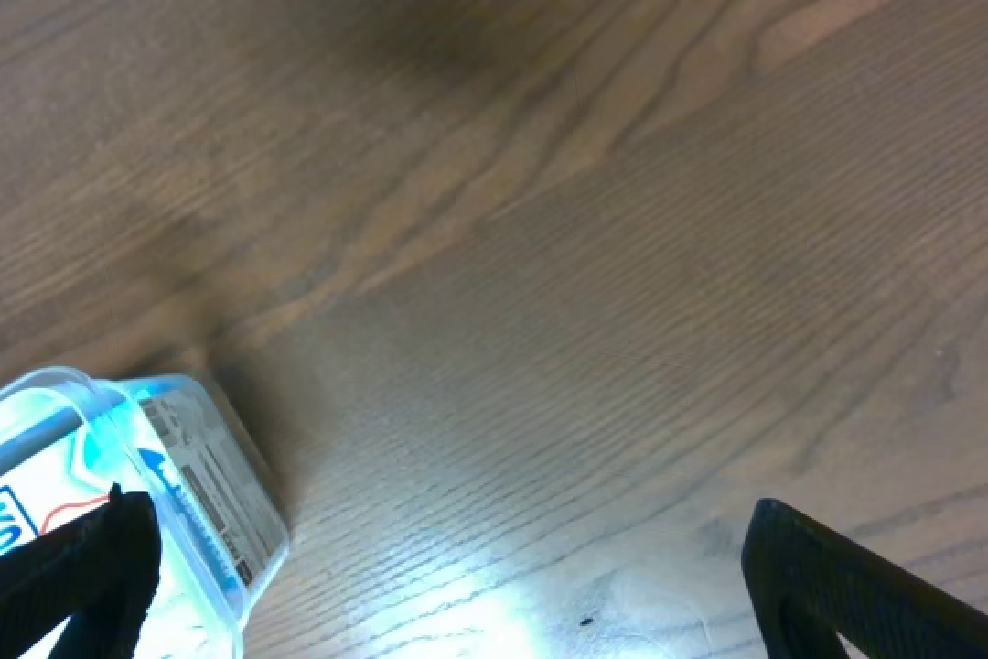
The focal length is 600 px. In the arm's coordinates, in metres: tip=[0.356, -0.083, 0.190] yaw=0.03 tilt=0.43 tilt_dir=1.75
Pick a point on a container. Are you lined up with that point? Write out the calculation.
Container: pixel (19, 465)
Spot straight below the gripper: (478, 398)
Error right in the picture: about -0.217 m
Error up in the picture: about -0.034 m
Picture right, in the arm's axes = (cos(yaw), sin(yaw)) = (cos(0.03), sin(0.03)) = (1.000, 0.030)
Picture up, in the arm's axes = (-sin(yaw), cos(yaw)) = (-0.030, 1.000)
Move = error right * picture right + error up * picture up = -0.217 * (1.000, 0.030) + (-0.034) * (-0.030, 1.000) = (-0.216, -0.041) m
Goal = tip + move = (0.356, -0.083) + (-0.216, -0.041) = (0.140, -0.124) m
Length of the move = sqrt((-0.216)^2 + (-0.041)^2) = 0.220 m
Lined up (within 0.02 m)? 0.220 >= 0.02, so no
